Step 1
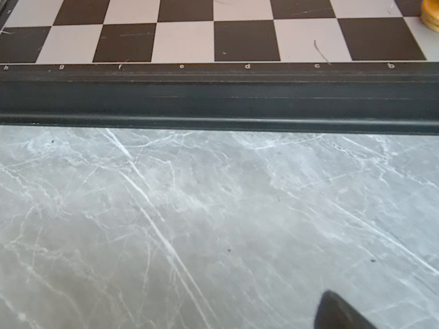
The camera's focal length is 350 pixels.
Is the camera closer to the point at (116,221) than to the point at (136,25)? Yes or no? yes
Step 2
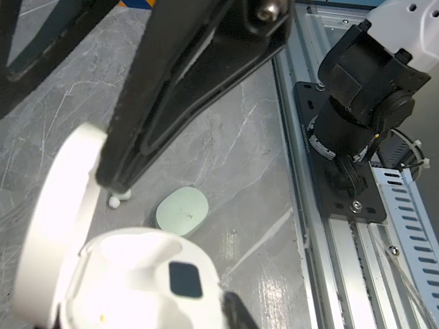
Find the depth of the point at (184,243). about 4.0 inches
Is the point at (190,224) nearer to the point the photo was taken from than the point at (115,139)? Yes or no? no
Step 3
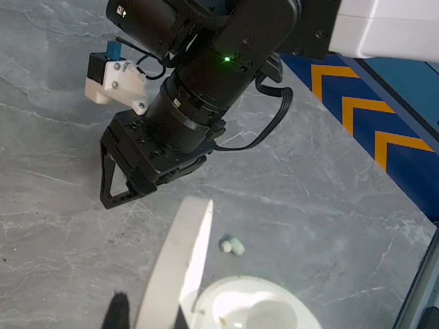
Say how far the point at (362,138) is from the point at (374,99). about 3.1 inches
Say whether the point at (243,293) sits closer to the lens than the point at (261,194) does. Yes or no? yes
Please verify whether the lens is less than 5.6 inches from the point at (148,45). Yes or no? no
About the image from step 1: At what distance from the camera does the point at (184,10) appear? about 8.7 inches
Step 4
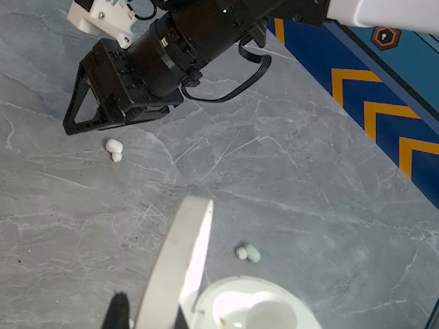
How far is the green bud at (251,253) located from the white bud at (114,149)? about 7.8 inches
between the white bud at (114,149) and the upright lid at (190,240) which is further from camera the white bud
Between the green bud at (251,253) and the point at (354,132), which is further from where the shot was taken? the point at (354,132)
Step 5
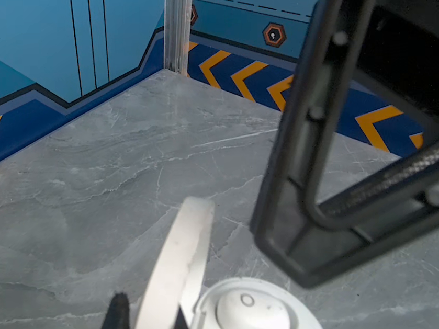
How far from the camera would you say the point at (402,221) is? about 3.3 inches
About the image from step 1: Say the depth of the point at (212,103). about 8.1 inches
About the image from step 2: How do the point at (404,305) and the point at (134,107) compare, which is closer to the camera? the point at (134,107)
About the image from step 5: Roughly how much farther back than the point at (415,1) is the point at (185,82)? about 25.3 inches
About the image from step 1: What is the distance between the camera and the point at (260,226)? about 7.4 inches
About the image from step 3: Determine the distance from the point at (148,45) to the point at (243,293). about 7.9 inches
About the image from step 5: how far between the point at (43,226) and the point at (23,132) about 7.8 inches
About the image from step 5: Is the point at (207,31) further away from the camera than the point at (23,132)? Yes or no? yes
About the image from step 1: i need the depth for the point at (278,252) about 7.1 inches
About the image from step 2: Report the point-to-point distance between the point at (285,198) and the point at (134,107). about 14.5 inches
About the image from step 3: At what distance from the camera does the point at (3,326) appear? about 11.6 inches
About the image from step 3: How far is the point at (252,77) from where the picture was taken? about 10.7 inches
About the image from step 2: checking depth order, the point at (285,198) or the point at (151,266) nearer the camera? the point at (151,266)
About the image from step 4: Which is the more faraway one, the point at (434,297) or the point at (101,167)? the point at (434,297)
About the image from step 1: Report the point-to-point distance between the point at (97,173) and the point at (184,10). about 4.5 inches
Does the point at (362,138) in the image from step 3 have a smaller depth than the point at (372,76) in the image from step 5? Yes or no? no
